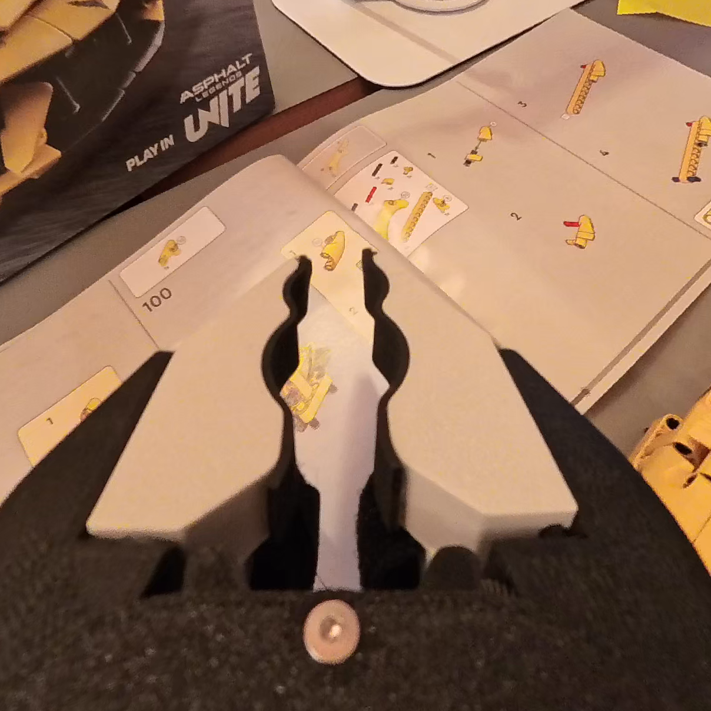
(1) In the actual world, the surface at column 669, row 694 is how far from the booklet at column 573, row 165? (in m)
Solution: 0.270
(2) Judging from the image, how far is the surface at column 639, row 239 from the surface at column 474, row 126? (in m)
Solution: 0.113
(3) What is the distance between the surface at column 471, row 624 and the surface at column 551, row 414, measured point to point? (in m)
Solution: 0.040
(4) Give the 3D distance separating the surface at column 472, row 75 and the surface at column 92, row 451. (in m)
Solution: 0.322
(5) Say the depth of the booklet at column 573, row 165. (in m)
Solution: 0.260
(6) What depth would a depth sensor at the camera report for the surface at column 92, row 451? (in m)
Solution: 0.075
